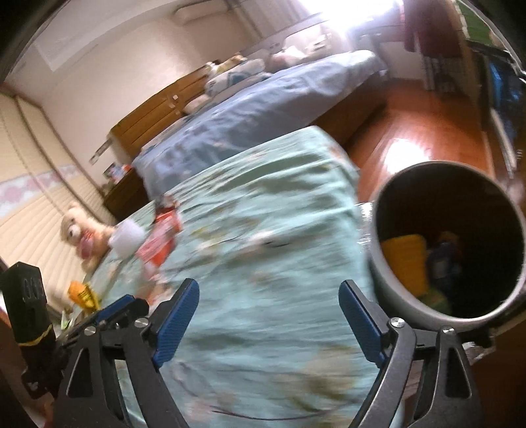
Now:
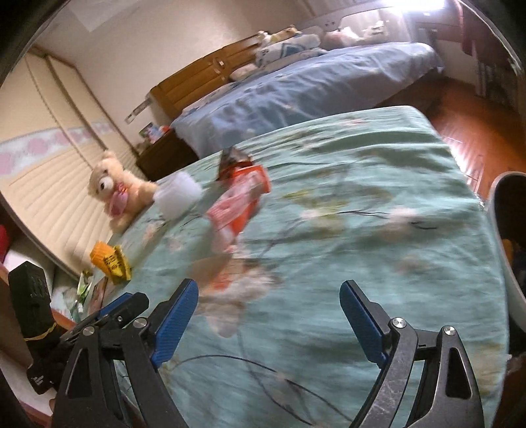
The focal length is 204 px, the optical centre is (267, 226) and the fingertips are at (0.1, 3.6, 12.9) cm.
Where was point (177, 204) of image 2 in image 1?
[126, 246]
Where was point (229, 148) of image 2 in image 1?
[161, 196]
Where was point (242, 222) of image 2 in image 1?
[162, 256]
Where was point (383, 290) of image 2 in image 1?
[238, 298]
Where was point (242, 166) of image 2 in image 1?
[163, 213]
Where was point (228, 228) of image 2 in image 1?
[150, 262]
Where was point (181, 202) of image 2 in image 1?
[130, 244]
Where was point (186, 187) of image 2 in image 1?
[132, 232]
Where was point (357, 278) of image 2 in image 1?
[222, 291]
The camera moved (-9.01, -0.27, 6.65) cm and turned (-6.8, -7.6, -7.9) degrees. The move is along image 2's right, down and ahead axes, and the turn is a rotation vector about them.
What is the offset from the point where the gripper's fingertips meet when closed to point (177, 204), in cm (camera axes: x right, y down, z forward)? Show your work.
Match in image 1: (126, 246)
Lens distortion: too large to triangulate
Depth by eye ≈ 31.0 cm
Right of the camera ≈ -14.8 cm
Down from the camera ≈ -3.5 cm
Offset = (right, down, depth) − fingertips = (-14.8, -3.5, 31.0) − (0.1, 3.6, 12.9) = (-14.9, -7.1, 18.1) cm
Would the fingertips close on that exact spot? no
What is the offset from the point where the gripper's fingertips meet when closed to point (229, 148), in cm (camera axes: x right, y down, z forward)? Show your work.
Match in image 1: (161, 196)
Lens distortion: too large to triangulate
Depth by eye ≈ 31.4 cm
Right of the camera ≈ -6.1 cm
Down from the camera ≈ -12.8 cm
Offset = (right, down, depth) − fingertips = (-6.1, -12.8, 31.4) − (0.1, 3.6, 12.9) = (-6.2, -16.4, 18.5) cm
Would the fingertips close on that exact spot? no
